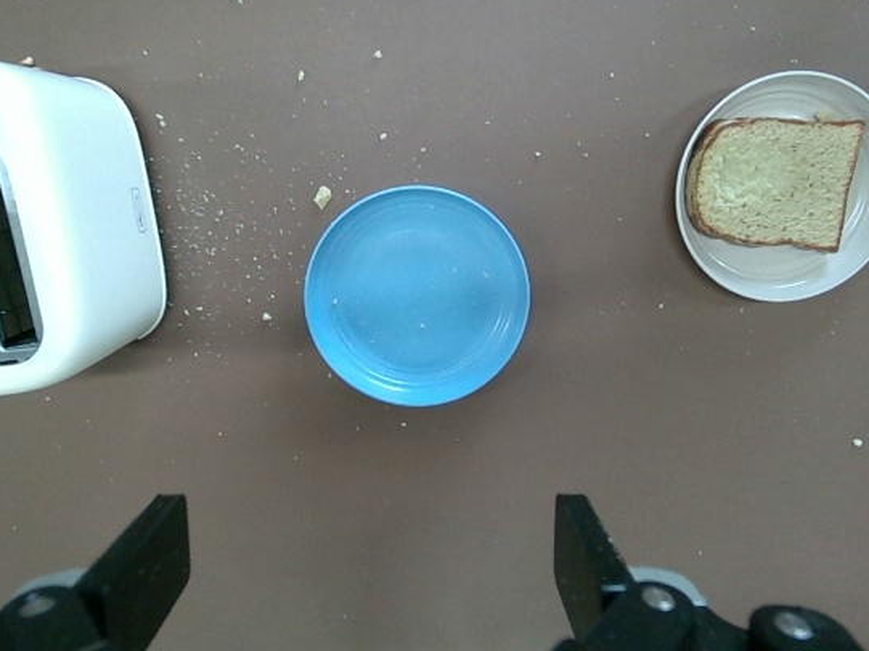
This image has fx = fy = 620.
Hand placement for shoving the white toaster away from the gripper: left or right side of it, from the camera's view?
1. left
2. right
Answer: 2
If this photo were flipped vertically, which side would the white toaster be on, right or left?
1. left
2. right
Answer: 1
